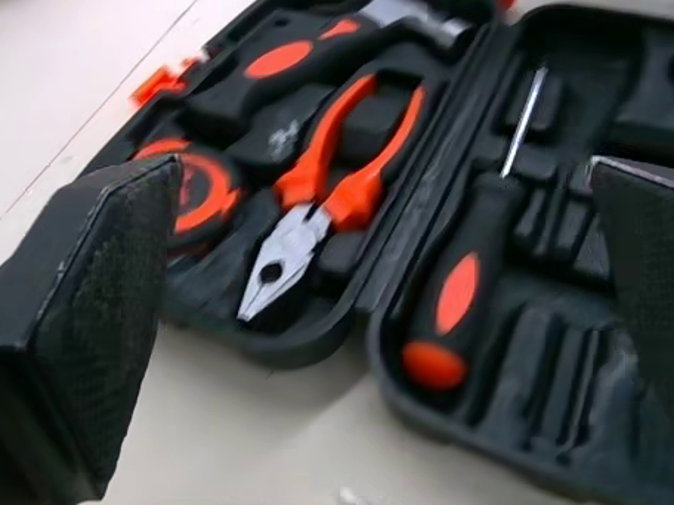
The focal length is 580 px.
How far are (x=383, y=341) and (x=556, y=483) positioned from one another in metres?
0.07

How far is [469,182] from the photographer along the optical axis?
0.24m

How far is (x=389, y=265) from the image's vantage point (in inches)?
8.42

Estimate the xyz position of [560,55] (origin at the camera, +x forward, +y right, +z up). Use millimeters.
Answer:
(308, 123, 109)

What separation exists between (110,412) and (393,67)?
0.26 metres

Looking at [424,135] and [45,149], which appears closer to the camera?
[424,135]

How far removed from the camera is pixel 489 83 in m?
0.27

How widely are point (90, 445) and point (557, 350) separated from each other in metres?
0.17

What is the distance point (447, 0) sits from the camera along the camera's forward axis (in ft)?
1.05

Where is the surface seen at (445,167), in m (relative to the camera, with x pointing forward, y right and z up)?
(0.241, 0.046, 0.036)

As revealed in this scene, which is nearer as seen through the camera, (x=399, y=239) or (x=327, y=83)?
(x=399, y=239)

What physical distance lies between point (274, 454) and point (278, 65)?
0.606ft

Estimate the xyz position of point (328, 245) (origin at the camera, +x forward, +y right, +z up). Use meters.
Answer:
(0.226, -0.003, 0.003)

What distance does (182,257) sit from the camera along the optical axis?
9.24 inches

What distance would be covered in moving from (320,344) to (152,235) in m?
0.13

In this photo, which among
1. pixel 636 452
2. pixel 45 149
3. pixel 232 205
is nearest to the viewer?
pixel 636 452

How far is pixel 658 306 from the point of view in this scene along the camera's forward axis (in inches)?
3.07

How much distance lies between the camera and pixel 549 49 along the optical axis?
309 millimetres

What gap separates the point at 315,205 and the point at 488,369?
9.5 cm

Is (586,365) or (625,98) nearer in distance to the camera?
(586,365)

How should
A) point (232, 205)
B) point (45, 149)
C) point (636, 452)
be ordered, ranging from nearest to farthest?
1. point (636, 452)
2. point (232, 205)
3. point (45, 149)

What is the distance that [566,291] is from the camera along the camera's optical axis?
22.2 centimetres

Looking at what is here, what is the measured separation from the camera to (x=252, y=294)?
220 millimetres
